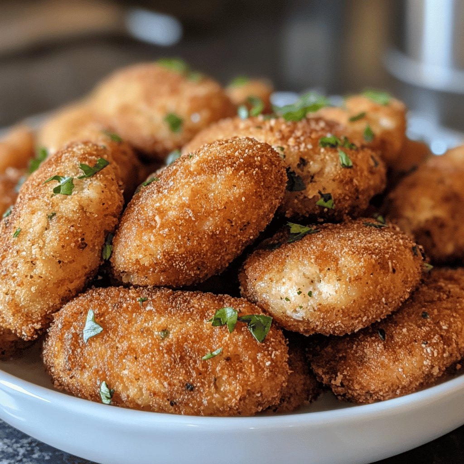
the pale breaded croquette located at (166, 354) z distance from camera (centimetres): 26
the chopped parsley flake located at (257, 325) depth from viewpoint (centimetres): 27
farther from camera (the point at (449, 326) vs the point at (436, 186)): point at (436, 186)
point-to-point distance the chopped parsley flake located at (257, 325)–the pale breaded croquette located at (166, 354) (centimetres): 3
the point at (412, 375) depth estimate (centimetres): 27
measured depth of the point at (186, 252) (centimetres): 27
